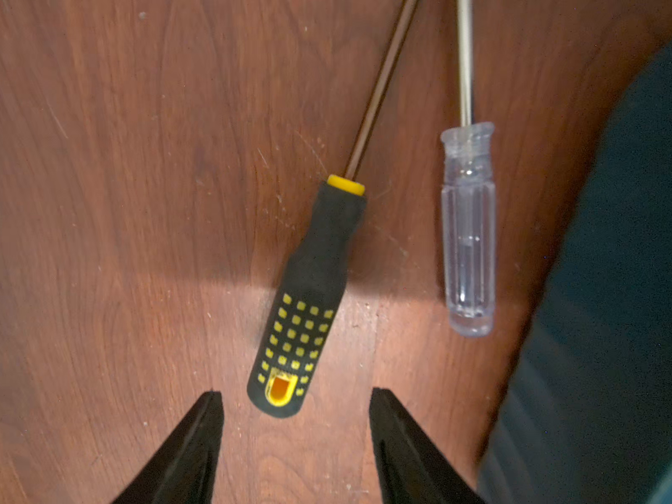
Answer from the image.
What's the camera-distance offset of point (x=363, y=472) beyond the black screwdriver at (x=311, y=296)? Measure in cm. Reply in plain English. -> The depth of point (x=363, y=472) exceeds that of the black screwdriver at (x=311, y=296) by 6.2 cm.
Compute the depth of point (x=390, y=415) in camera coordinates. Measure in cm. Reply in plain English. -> Point (x=390, y=415) appears at a camera distance of 9.0 cm.
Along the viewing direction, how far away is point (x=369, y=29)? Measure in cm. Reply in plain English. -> From the lens, point (x=369, y=29) is about 10.1 cm away.
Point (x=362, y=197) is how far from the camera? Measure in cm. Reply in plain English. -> The depth of point (x=362, y=197) is 10.4 cm.
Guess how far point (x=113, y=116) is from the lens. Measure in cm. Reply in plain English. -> Point (x=113, y=116) lies at roughly 10.4 cm from the camera.
